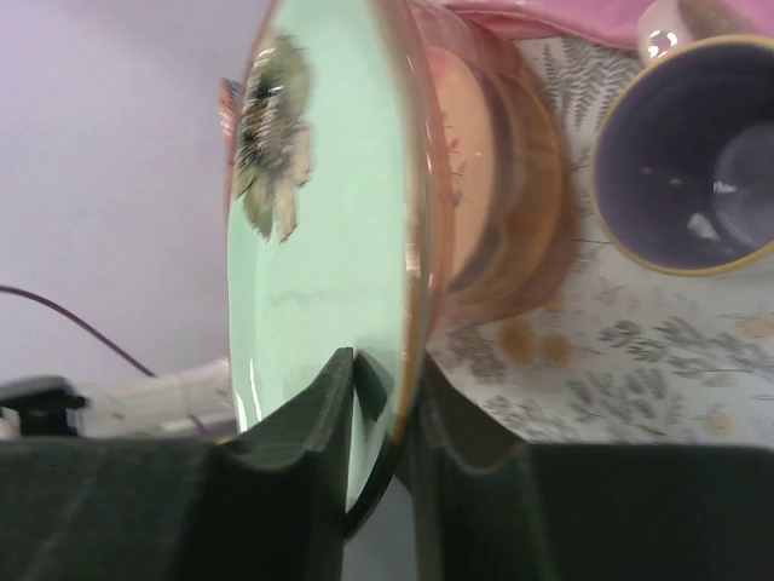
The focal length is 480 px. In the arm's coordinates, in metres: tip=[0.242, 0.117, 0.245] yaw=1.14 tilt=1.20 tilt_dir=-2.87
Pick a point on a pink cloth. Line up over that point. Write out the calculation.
Pink cloth: pixel (600, 21)
Where the gripper would land: (731, 313)
Error right in the image ~ -0.067 m
Error up in the image ~ 0.178 m
Image right, in the arm's axes = (cos(yaw), sin(yaw)) = (cos(1.14), sin(1.14)) = (0.418, 0.909)
Image up, in the arm's axes = (-sin(yaw), cos(yaw)) = (-0.909, 0.418)
Move = error right * image right + error up * image up = -0.067 * (0.418, 0.909) + 0.178 * (-0.909, 0.418) = (-0.190, 0.014) m
Goal = tip + move = (0.242, 0.117) + (-0.190, 0.014) = (0.052, 0.131) m
Length of the move = sqrt((-0.190)**2 + 0.014**2) = 0.191 m
Lined up to begin with (within 0.02 m)? 0.191 >= 0.02, so no
